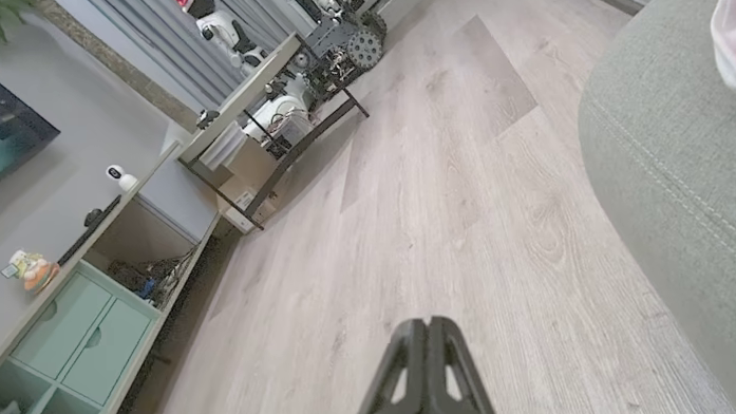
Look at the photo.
Q: Looking at this photo, is pixel (515, 46) or pixel (218, 31) farther from where the picture was taken?
A: Pixel (218, 31)
Q: Distance between pixel (283, 150) and pixel (218, 31) please
A: 106 cm
Q: closest to cam between pixel (559, 255) and pixel (426, 121)?
A: Pixel (559, 255)
Q: Please report the distance between the lens and pixel (139, 306).
A: 197 cm
